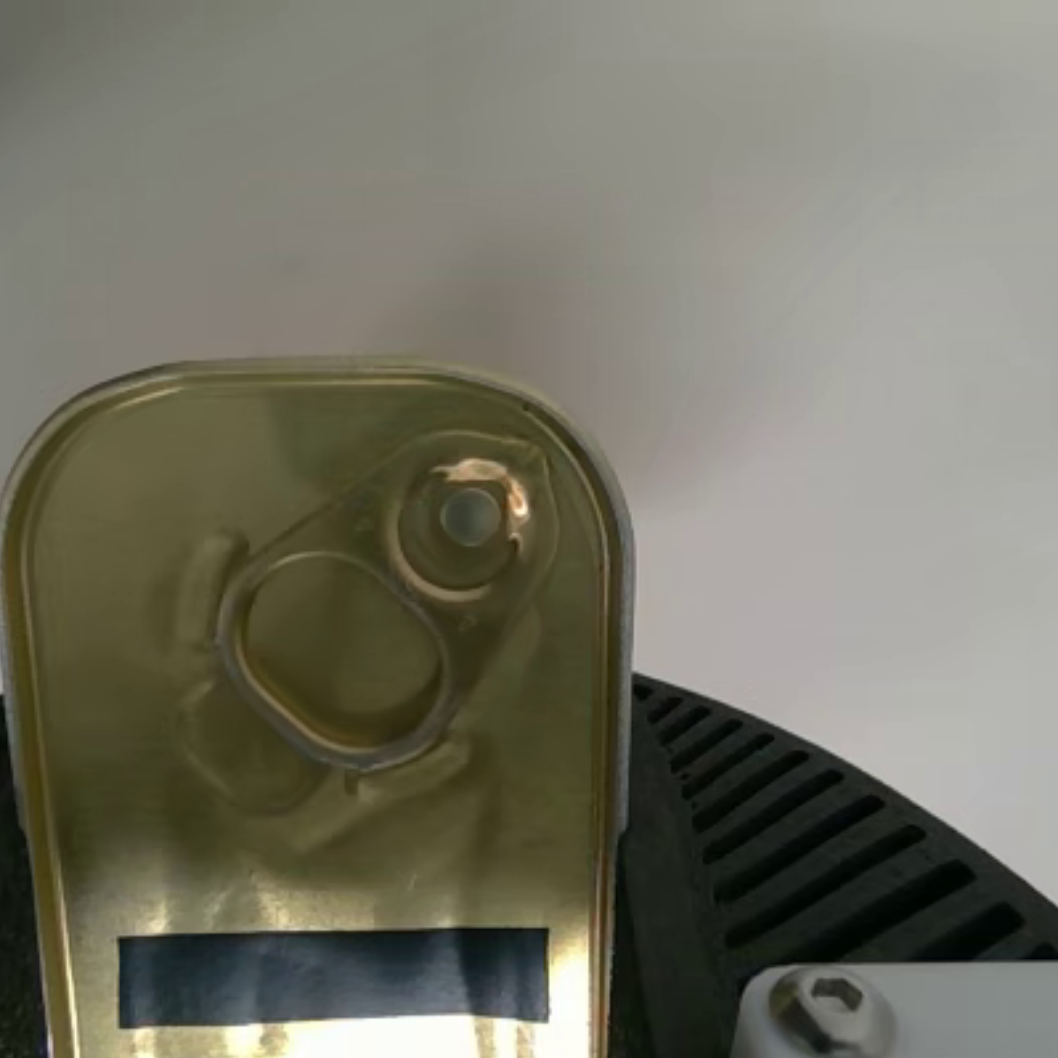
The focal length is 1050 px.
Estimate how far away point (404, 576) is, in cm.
8.7
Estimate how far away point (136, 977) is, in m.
0.092
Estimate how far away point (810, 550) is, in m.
0.177
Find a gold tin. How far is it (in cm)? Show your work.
Position in the image: (314, 597)
Opposite edges: (25, 816), (621, 816)
Size in pixels = 621 - 25 = 596 px
True size: about 5.2 cm
Depth = focal length * true size / size in pixels = 1050 * 5.2 / 596 = 9.2 cm
